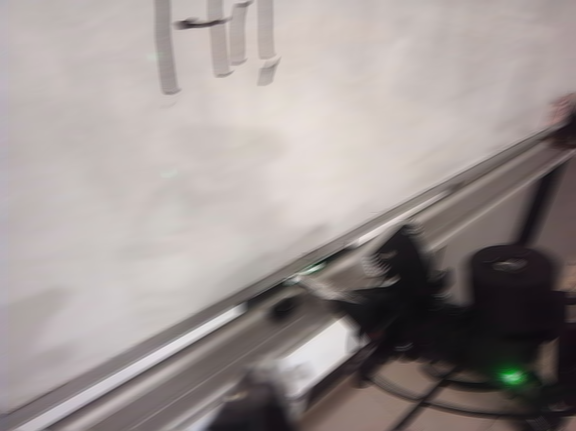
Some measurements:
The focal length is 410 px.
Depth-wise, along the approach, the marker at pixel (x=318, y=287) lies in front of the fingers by 12.2 inches.
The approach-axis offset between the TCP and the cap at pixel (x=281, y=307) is 11.6 inches.
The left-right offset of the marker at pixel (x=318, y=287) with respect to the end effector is 1.3 inches right.
